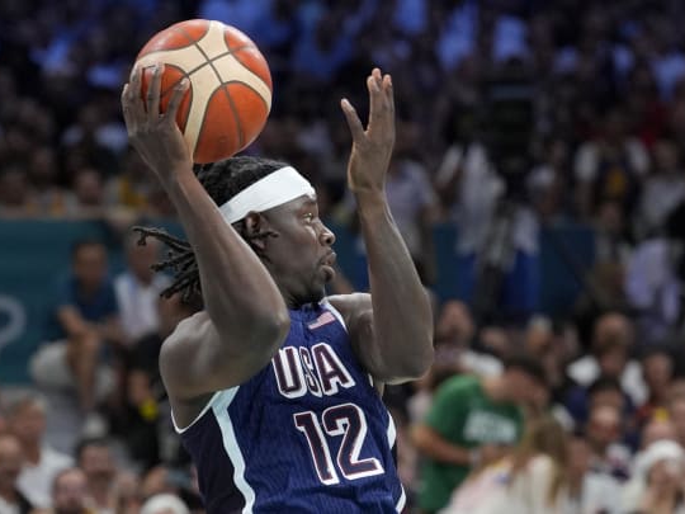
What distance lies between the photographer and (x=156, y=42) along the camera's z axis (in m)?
8.69

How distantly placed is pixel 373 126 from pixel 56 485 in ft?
27.6

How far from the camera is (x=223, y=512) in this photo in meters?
8.28

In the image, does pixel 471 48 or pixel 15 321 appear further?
pixel 471 48

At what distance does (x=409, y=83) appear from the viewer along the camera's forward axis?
30286 millimetres

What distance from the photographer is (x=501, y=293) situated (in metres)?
25.2

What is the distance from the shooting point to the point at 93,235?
904 inches

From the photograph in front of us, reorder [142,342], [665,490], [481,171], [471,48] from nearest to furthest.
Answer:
1. [665,490]
2. [142,342]
3. [481,171]
4. [471,48]

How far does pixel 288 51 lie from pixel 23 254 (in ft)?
30.1

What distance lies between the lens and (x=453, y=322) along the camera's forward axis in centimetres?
2104

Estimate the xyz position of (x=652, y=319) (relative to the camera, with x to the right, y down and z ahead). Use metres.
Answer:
(2.49, 0.50, 26.11)

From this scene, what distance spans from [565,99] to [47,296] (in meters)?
8.79

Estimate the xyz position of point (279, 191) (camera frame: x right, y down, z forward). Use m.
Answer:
(-0.16, -0.17, 8.52)

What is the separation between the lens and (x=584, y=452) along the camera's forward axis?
18.2m

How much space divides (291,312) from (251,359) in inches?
34.1

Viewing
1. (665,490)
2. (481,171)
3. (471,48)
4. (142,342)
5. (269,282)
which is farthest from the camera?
(471,48)

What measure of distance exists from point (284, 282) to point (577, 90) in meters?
22.5

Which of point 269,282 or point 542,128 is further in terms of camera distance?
point 542,128

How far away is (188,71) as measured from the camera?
8521 millimetres

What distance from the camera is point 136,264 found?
2215 cm

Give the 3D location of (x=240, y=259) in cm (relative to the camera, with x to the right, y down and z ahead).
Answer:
(-24, 1, 761)

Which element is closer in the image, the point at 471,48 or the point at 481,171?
the point at 481,171

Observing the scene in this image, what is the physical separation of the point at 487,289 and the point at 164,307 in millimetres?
4581
